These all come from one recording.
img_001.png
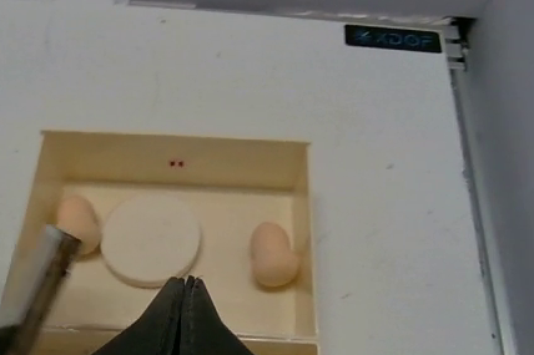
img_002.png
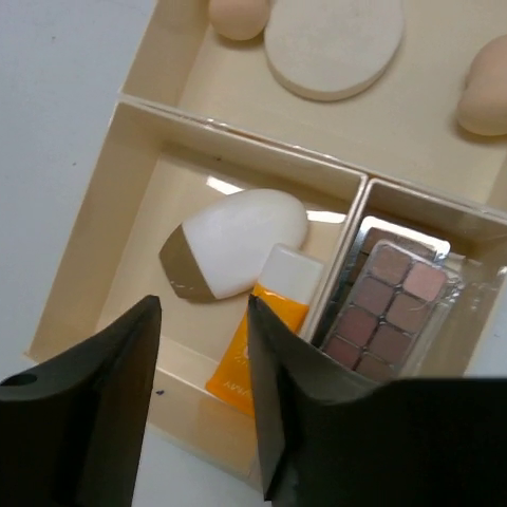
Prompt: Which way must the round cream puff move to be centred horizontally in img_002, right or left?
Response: left

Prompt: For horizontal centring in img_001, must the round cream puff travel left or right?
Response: right

